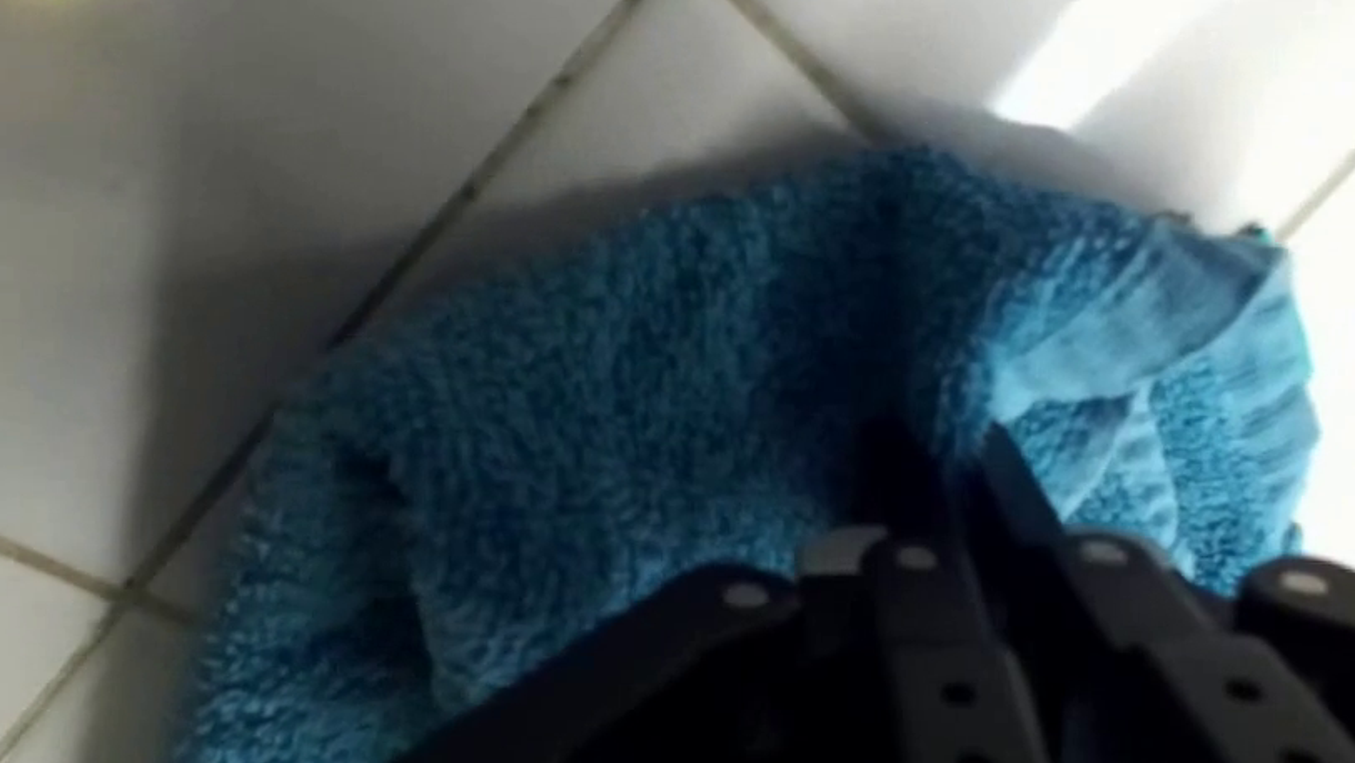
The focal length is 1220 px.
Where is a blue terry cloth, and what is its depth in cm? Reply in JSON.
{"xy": [576, 438], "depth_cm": 15.1}
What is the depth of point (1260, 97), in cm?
18.8
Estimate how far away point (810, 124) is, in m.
0.165
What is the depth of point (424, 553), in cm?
15.0
